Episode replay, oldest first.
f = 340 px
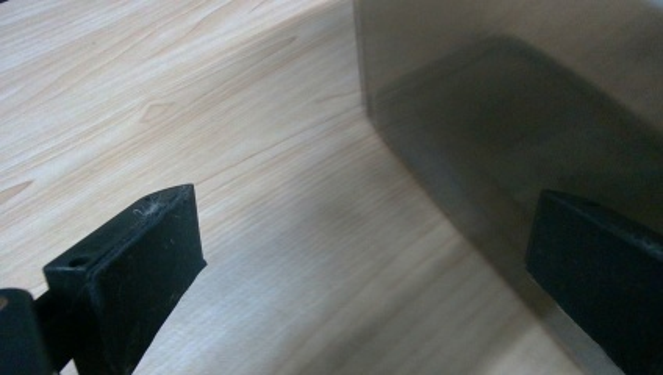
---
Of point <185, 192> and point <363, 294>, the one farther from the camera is point <363, 294>.
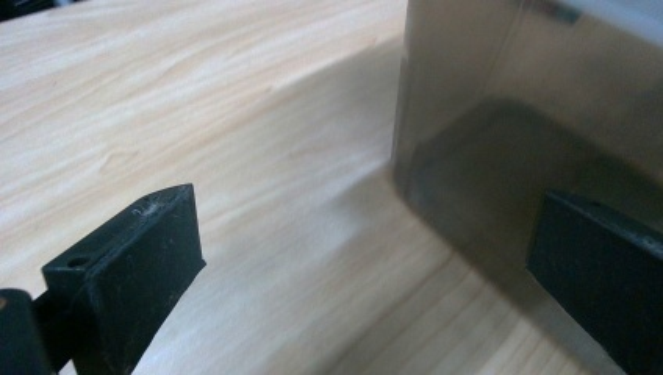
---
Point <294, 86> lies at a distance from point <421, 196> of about 0.119 metres.
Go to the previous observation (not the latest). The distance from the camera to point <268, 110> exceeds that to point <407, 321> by 0.061 metres.
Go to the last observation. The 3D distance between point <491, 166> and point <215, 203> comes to 0.131 metres.
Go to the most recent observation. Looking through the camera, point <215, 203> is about 0.175 metres away.
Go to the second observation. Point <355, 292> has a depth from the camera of 0.151 metres.
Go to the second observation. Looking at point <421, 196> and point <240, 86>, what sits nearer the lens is point <421, 196>.
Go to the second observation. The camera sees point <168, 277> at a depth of 0.073 metres.
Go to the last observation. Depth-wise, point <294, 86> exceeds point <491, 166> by 0.122 metres.
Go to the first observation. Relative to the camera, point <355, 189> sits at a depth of 0.170 metres.
